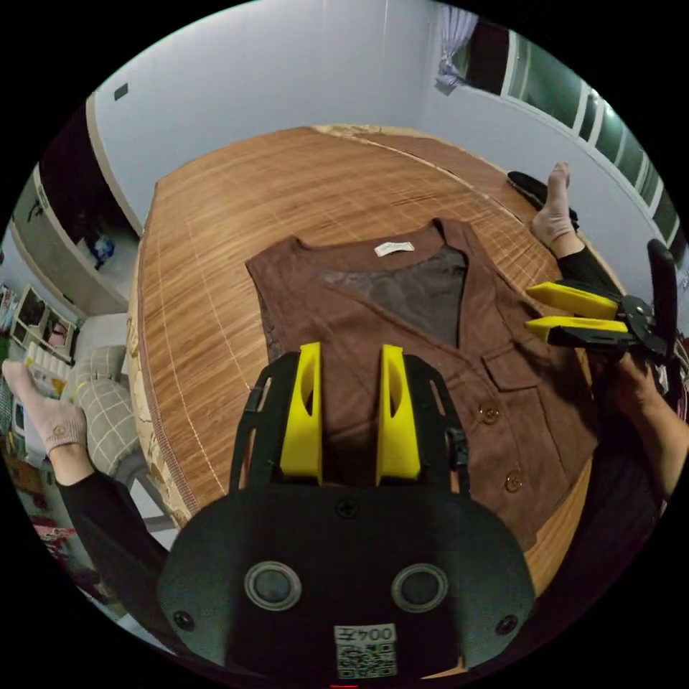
What's nearer the camera in this picture, the surface at (232, 204) or the surface at (238, 233)?
[A] the surface at (232, 204) [B] the surface at (238, 233)
Answer: B
What's nearer the camera in this picture, the surface at (177, 356) or the surface at (209, 206)?
[A] the surface at (209, 206) [B] the surface at (177, 356)
Answer: B
What's nearer the camera in this picture, the surface at (520, 376) or the surface at (211, 456)?
[A] the surface at (520, 376) [B] the surface at (211, 456)
Answer: B
Depth reading at the surface at (489, 398)?
[A] 12.4cm [B] 5.6cm [C] 8.3cm [D] 18.5cm
Answer: D
How far apart are the surface at (211, 456) and the surface at (209, 206) in real space, point to point?
[A] 49.9cm [B] 23.7cm
Answer: A
